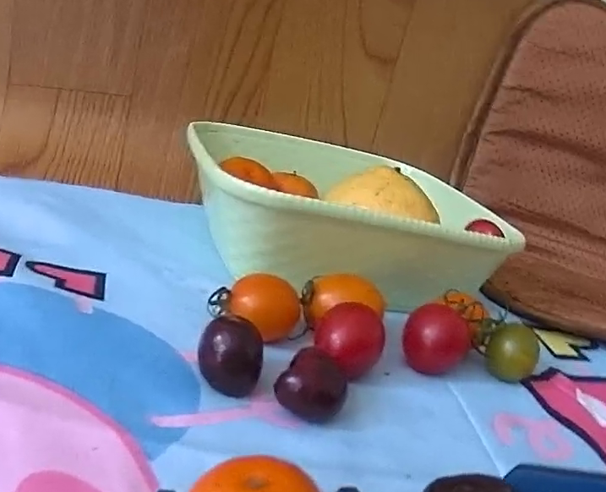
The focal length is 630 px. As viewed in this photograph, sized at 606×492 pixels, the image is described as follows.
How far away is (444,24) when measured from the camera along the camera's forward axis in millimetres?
430

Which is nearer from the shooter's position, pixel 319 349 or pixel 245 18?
pixel 319 349

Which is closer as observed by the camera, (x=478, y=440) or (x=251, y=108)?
(x=478, y=440)

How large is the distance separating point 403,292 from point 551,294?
0.14 metres

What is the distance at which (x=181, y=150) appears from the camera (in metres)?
0.43

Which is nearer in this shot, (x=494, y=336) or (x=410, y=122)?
(x=494, y=336)

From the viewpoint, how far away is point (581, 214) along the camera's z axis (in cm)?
49.2

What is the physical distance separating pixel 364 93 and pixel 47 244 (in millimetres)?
255

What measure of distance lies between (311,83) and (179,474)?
1.066ft

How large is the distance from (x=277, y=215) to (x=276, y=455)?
114 millimetres

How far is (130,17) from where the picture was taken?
1.281 feet

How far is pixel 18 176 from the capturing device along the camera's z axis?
37.3 cm

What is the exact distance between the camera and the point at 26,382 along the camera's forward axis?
0.19 metres

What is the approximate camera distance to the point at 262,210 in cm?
27.3

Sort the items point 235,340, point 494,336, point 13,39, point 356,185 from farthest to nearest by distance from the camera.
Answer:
point 13,39, point 356,185, point 494,336, point 235,340

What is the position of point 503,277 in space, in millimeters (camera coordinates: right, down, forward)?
(132, 18, 403)

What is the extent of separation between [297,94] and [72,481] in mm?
336

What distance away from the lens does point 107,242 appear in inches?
12.12

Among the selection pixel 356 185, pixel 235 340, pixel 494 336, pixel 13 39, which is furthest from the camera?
pixel 13 39

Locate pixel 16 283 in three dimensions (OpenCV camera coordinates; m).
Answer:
(-0.119, 0.013, 0.243)

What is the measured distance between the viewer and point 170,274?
292 millimetres

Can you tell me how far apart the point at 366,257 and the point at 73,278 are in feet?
0.43

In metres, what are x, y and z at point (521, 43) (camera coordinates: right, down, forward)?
(0.163, -0.156, 0.437)
